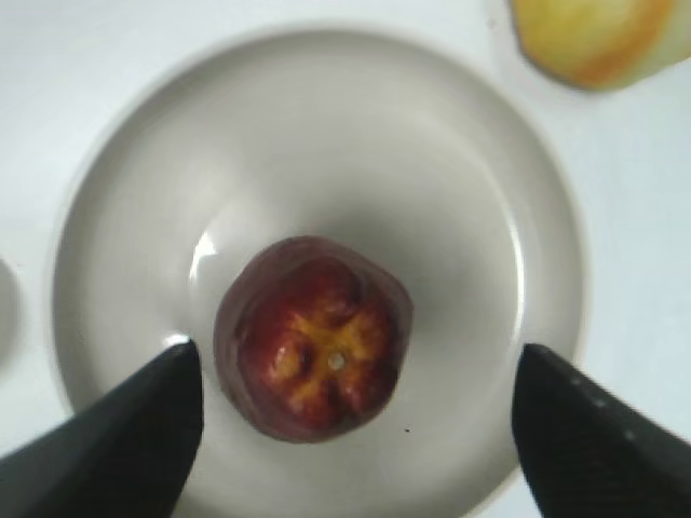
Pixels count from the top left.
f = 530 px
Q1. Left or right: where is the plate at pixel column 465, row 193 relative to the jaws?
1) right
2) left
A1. 1) right

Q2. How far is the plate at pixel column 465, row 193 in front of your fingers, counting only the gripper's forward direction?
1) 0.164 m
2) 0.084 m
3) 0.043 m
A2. 1) 0.164 m

